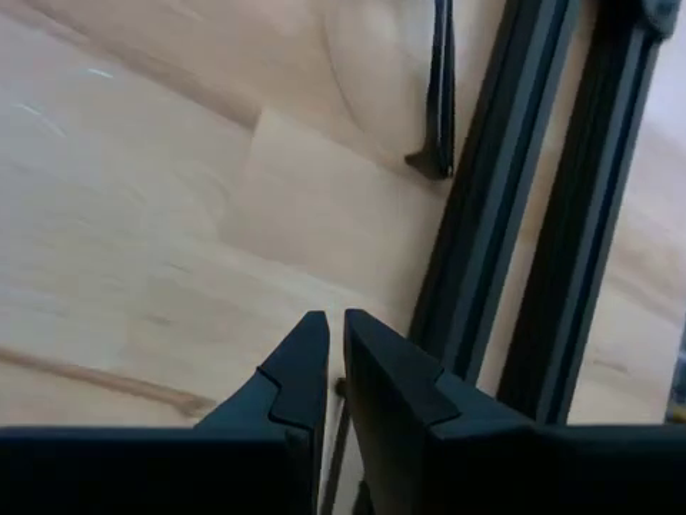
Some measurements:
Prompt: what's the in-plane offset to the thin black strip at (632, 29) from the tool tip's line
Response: 5.4 in right, 3.1 in up.

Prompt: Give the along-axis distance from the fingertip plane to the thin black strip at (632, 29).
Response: Approximately 5.4 in.

